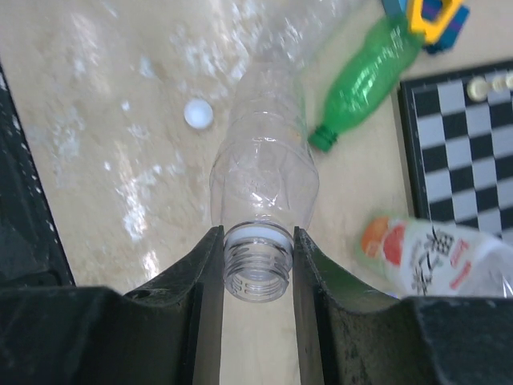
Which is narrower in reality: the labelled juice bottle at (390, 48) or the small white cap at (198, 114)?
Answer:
The small white cap.
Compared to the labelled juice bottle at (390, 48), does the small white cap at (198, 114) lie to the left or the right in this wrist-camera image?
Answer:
Left.
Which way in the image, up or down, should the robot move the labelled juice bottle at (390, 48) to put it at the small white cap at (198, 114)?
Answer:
Down.
